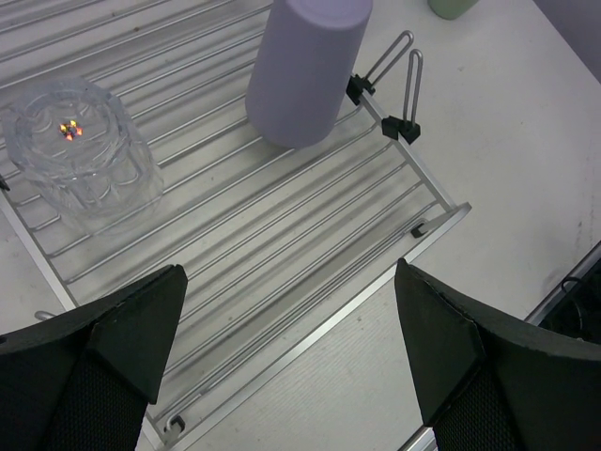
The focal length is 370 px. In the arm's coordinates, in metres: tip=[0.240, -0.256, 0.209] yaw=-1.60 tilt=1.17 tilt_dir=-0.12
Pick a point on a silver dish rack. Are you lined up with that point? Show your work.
Silver dish rack: at (285, 237)
Spot straight below the gripper: (245, 322)
Offset right in the image: about 0.034 m
Offset up in the image: about 0.081 m
Image right, in the arm's axes = (cos(yaw), sin(yaw)) = (cos(-1.60), sin(-1.60)) = (-0.029, -1.000)
Image up, in the arm's axes = (-sin(yaw), cos(yaw)) = (1.000, -0.029)
Move = offset right * image right + offset up * image up = 0.034 * (-0.029, -1.000) + 0.081 * (1.000, -0.029) = (0.080, -0.036) m
New position = tip + move = (0.240, -0.256) + (0.080, -0.036) = (0.320, -0.292) m
Distance to move = sqrt(0.080^2 + (-0.036)^2) = 0.088 m
Lined up (within 0.02 m)? 0.088 >= 0.02, so no
